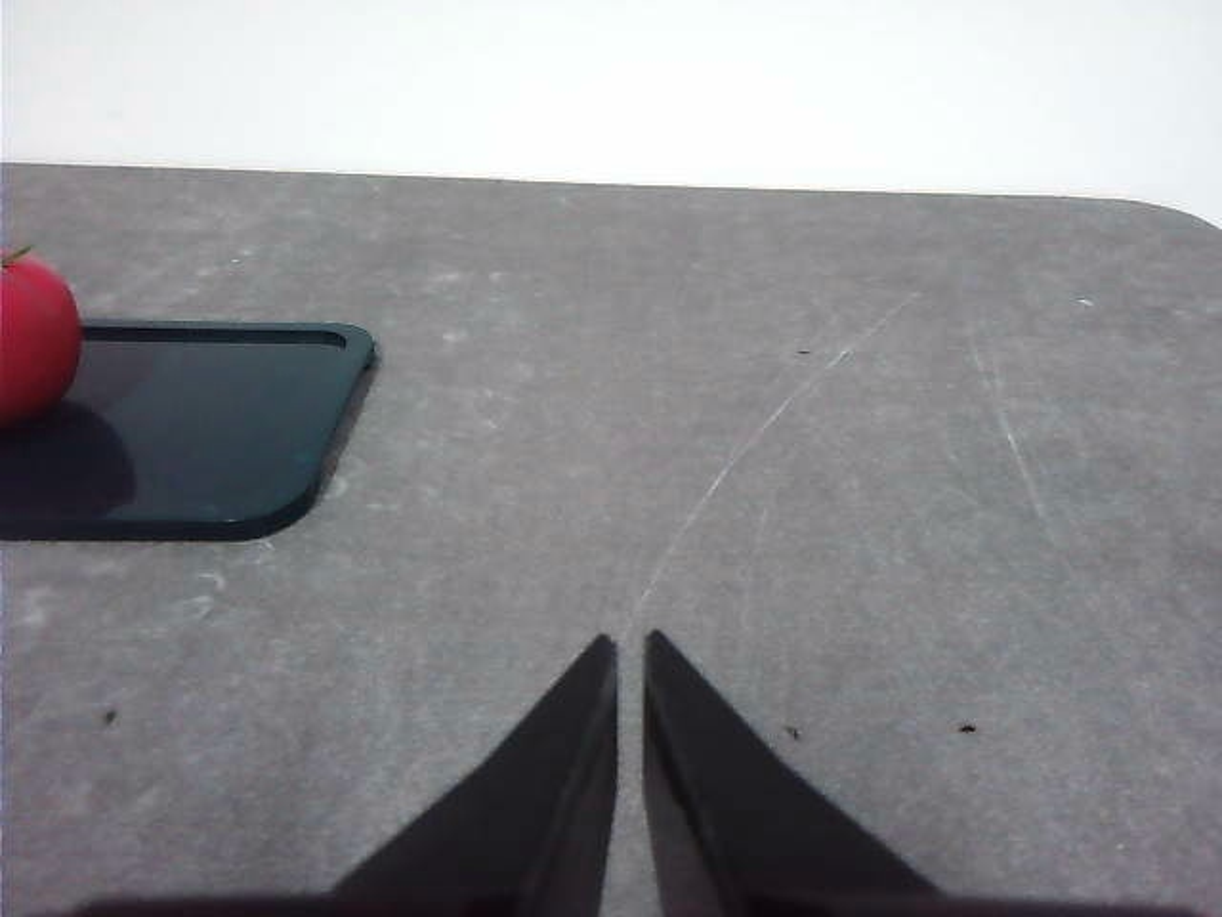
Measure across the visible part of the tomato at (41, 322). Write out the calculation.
Real size ~ 6.1 cm
Opposite edges: (41, 260), (41, 411)
Size in the image = 411 - 260 = 151 px
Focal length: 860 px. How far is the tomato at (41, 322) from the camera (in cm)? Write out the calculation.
Depth = focal length * real size / size in the image = 860 * 6.1 / 151 = 34.7 cm
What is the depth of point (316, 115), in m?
0.650
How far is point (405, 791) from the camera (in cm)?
23.2
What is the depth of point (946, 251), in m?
0.601
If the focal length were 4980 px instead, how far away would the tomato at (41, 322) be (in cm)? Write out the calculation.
Depth = focal length * real size / size in the image = 4980 * 6.1 / 151 = 201.2 cm
